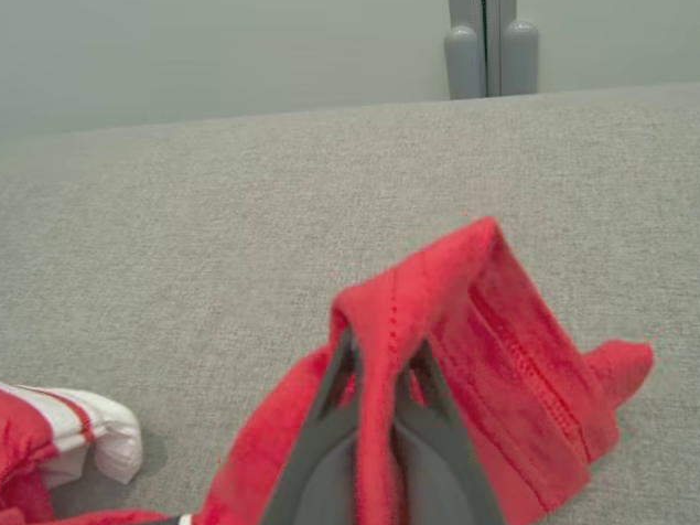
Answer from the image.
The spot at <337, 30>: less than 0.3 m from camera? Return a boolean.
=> False
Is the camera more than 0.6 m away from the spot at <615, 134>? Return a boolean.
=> False
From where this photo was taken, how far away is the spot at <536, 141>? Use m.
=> 0.304 m.
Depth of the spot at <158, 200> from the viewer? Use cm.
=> 33.8 cm.
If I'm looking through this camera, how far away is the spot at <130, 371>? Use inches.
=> 10.0 in.
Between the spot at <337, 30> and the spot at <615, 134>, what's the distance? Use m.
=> 0.462 m.
